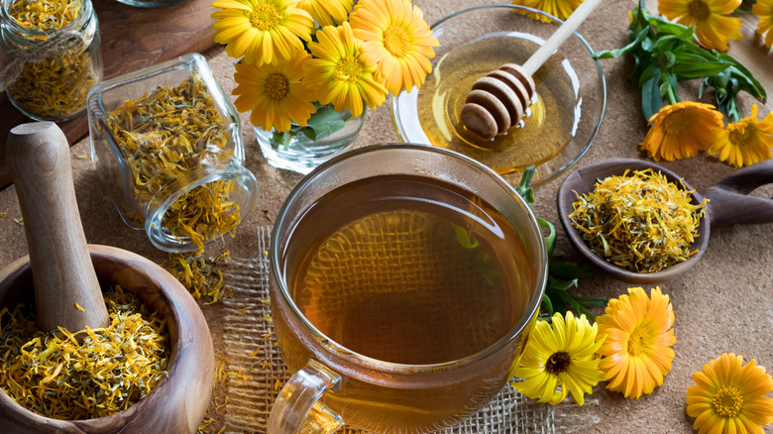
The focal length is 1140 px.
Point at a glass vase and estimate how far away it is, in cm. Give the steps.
Location: (310, 140)
Opposite edges: (263, 155), (364, 121)
Size in pixels = sqrt((364 - 263)^2 + (155 - 121)^2) = 107 px
True size ≈ 5.2 cm
Distance from the camera = focal length * true size / size in pixels = 1140 * 5.2 / 107 = 55.4 cm
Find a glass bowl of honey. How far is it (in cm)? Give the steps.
Location: (547, 110)
Opposite edges: (392, 96), (603, 110)
Size in pixels = sqrt((603 - 392)^2 + (110 - 96)^2) = 211 px
True size ≈ 10.9 cm
Distance from the camera = focal length * true size / size in pixels = 1140 * 10.9 / 211 = 58.9 cm
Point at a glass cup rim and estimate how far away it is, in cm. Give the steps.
Location: (391, 365)
Opposite edges: (271, 238), (542, 291)
Size in pixels = sqrt((542 - 271)^2 + (291 - 238)^2) = 276 px
True size ≈ 10.3 cm
Distance from the camera = focal length * true size / size in pixels = 1140 * 10.3 / 276 = 42.5 cm
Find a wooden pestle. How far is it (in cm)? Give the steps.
Location: (54, 229)
Opposite edges: (30, 124), (77, 330)
Size in pixels = sqrt((77 - 30)^2 + (330 - 124)^2) = 211 px
True size ≈ 8.3 cm
Distance from the camera = focal length * true size / size in pixels = 1140 * 8.3 / 211 = 44.8 cm
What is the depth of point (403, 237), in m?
0.485
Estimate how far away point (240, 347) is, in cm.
51.2
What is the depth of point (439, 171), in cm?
48.1
